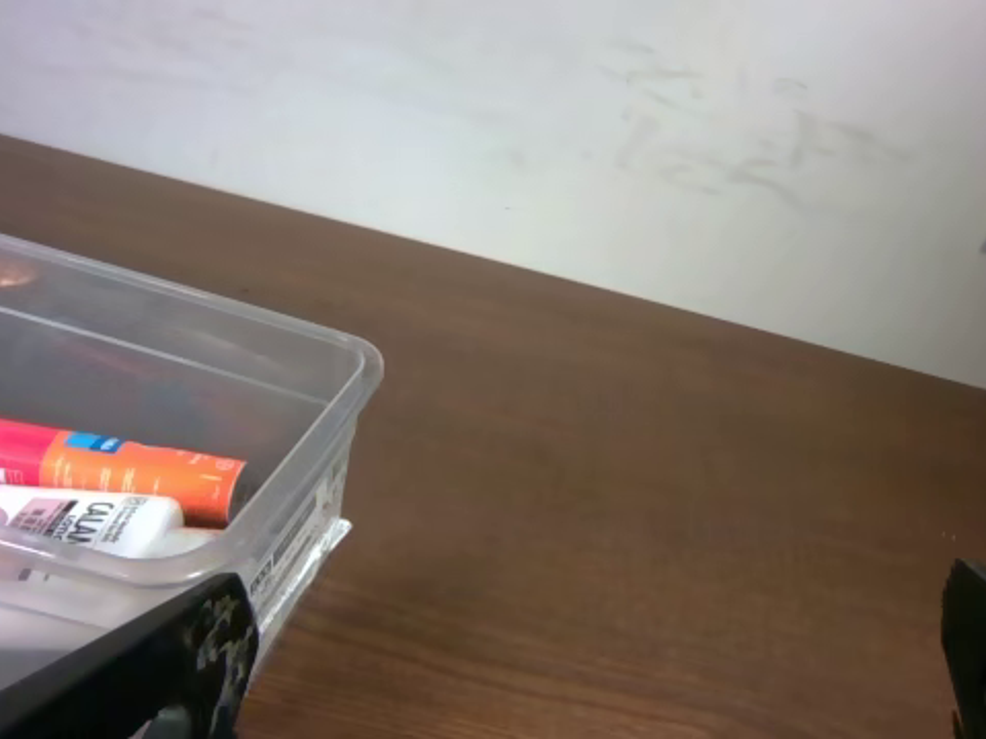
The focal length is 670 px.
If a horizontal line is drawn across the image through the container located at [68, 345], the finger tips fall below it.
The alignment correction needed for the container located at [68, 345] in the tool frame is 0.217 metres left and 0.038 metres down.
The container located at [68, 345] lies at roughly 0.284 metres from the camera.
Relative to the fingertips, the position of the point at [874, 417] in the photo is higher.
